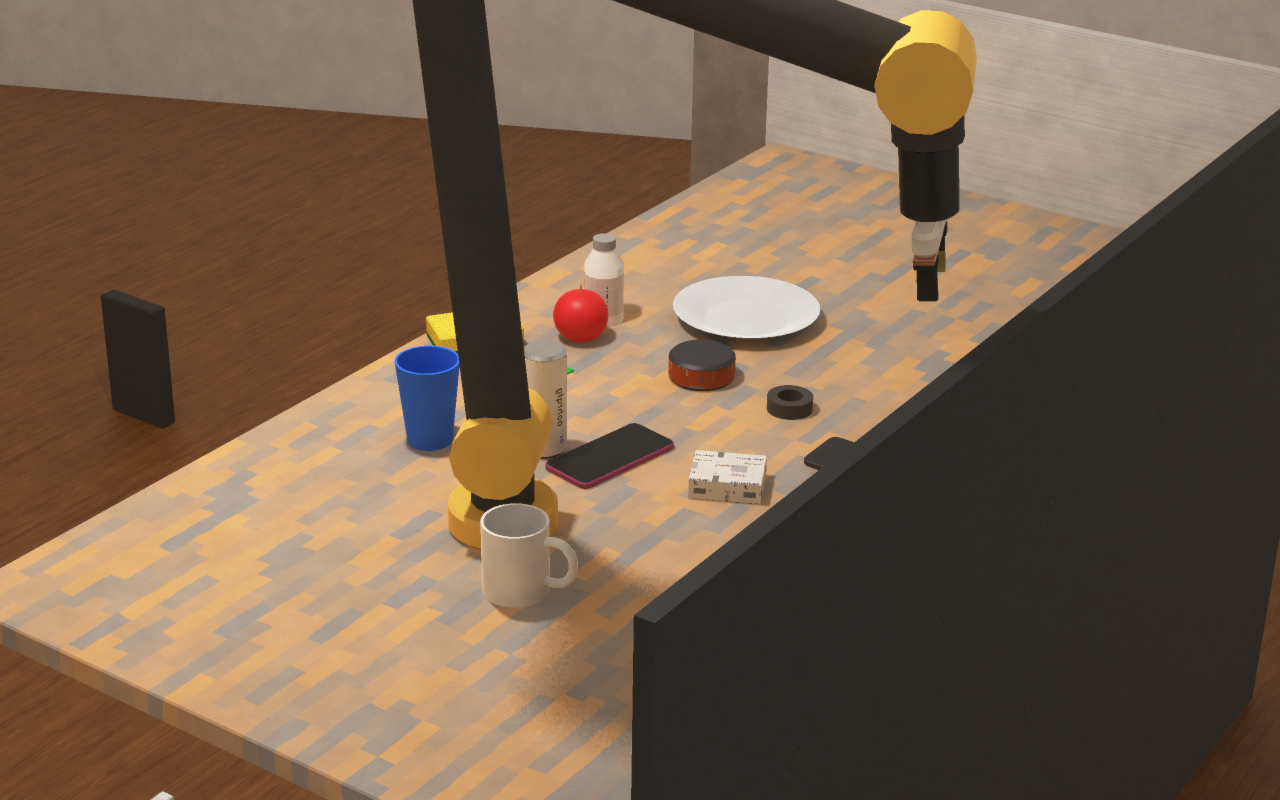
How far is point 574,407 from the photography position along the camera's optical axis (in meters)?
2.752

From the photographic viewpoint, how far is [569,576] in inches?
91.90

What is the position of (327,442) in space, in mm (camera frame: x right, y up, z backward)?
(-374, -51, -2663)

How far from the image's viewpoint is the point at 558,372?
258.6 centimetres

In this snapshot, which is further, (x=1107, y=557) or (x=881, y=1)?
(x=881, y=1)

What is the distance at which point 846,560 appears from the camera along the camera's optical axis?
2.025 meters

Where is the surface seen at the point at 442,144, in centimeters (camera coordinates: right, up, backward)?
(-20.1, 26.0, -226.3)

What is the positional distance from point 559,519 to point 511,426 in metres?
0.168

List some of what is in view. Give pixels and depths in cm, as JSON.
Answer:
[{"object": "cup", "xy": [428, 395], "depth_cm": 260.5}, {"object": "bottle", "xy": [606, 275], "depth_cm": 292.3}]

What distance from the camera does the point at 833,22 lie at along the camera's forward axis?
7.021ft

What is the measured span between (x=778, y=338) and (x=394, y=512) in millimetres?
655

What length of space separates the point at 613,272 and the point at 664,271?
20.9 centimetres

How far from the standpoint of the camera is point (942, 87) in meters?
2.125

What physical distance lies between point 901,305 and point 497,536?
3.019 feet

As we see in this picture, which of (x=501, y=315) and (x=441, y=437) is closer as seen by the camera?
(x=501, y=315)

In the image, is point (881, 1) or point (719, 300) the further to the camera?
point (881, 1)

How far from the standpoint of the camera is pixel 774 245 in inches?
126.28

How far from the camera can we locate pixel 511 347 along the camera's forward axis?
236.9cm
